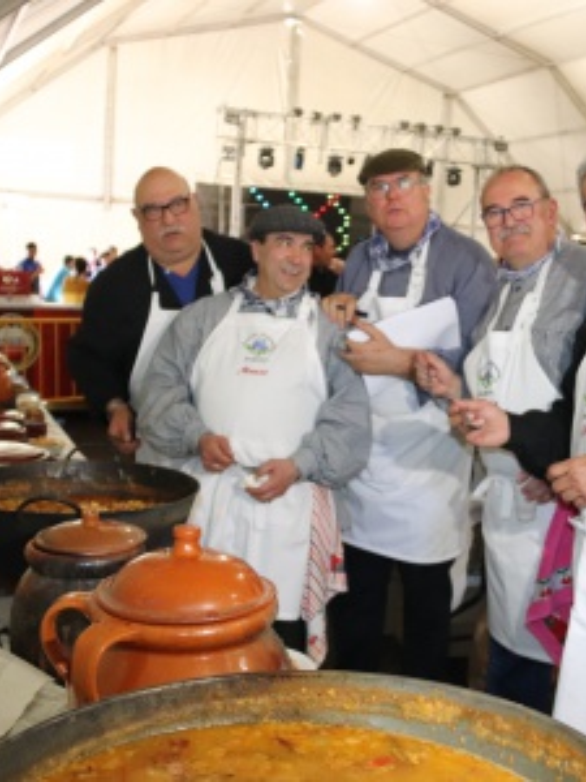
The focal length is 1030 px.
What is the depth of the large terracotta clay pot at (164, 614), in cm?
114.6
